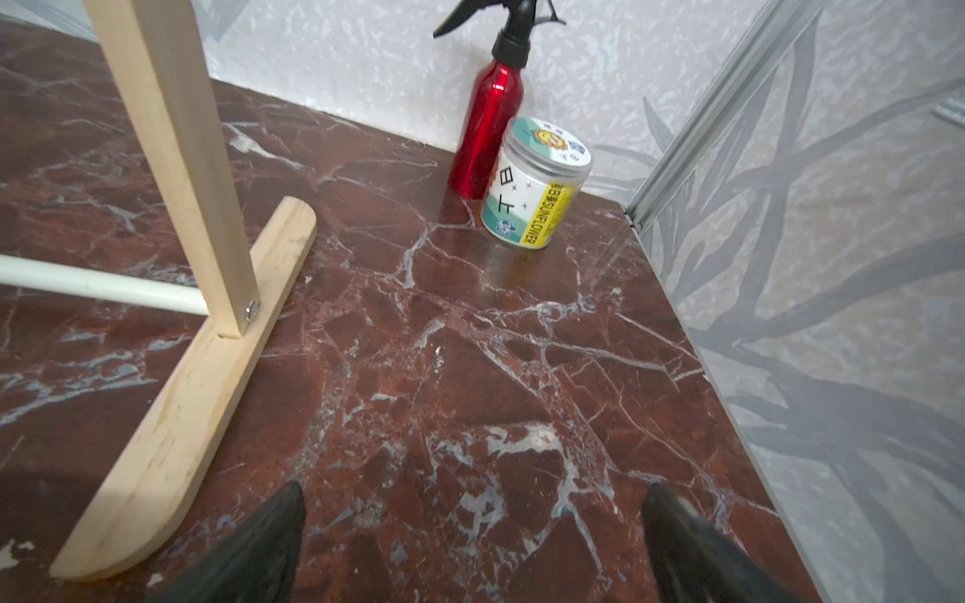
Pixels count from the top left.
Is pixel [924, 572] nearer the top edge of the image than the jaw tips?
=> No.
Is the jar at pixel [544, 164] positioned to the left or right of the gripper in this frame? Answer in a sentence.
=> To line up with the jar at pixel [544, 164], the gripper must shift right.
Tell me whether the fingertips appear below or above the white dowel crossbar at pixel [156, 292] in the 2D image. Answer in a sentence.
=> The fingertips appear below the white dowel crossbar at pixel [156, 292] in the 2D image.
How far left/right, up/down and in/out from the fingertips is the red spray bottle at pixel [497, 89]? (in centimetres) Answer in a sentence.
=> Relative to the jaws and in their own frame, the red spray bottle at pixel [497, 89] is 2.0 cm to the right, 11.3 cm up and 28.4 cm forward.
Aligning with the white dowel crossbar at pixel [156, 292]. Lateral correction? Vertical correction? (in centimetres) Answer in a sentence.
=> Before approaching the white dowel crossbar at pixel [156, 292], the arm must first move 16.8 cm to the left and 1.3 cm up.
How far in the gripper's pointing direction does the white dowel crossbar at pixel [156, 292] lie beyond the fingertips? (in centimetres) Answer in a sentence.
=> The forward offset of the white dowel crossbar at pixel [156, 292] from the gripper's fingertips along the gripper's axis is 9.8 cm.
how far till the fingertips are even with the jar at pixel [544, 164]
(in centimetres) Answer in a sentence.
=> In the pointing direction, the distance still to close between the jaws and the jar at pixel [544, 164] is 23.6 cm.
